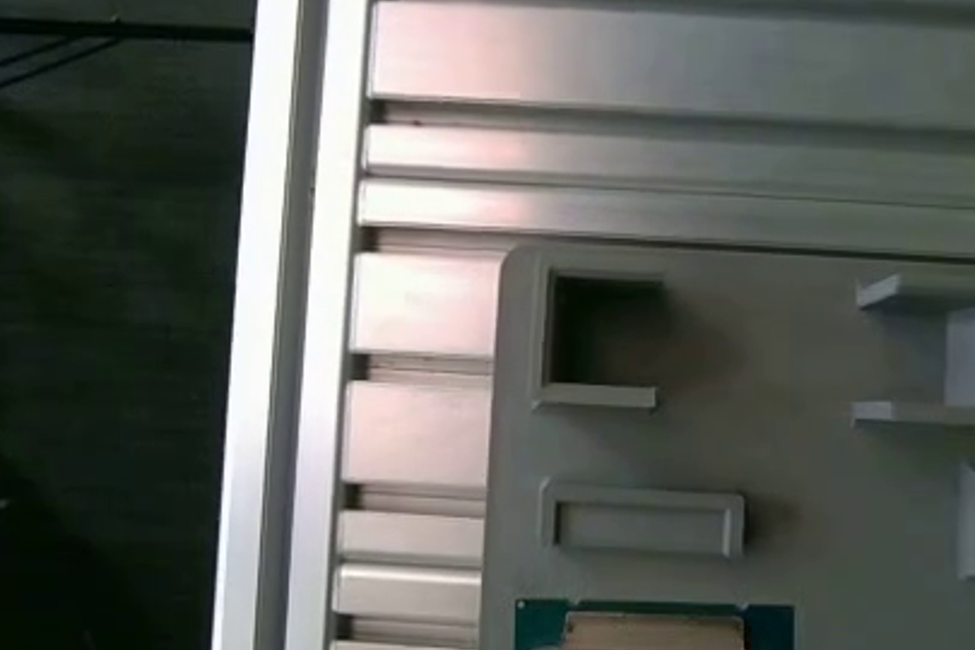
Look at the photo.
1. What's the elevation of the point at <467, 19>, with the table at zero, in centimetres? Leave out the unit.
0.0
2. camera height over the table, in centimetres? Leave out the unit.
29.4
